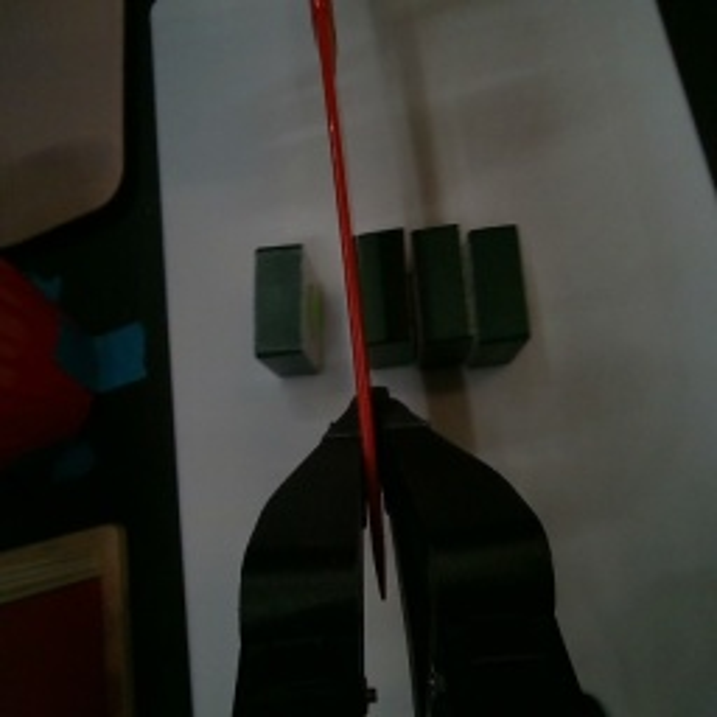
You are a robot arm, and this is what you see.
How wide do my fingers need to spread to hold the sushi roll? Answer: 19 millimetres
Camera-to-sushi roll range? Answer: 167 millimetres
